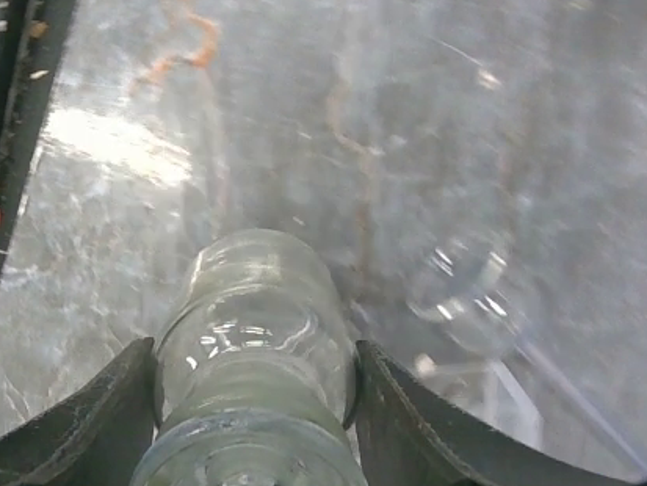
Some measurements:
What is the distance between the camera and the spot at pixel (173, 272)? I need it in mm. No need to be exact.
around 205 mm
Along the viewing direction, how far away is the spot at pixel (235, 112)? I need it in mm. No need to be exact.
around 192 mm
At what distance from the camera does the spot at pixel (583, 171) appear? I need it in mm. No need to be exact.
around 206 mm
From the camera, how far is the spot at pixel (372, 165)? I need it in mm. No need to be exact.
around 200 mm
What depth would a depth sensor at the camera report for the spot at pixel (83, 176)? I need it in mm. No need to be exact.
around 194 mm
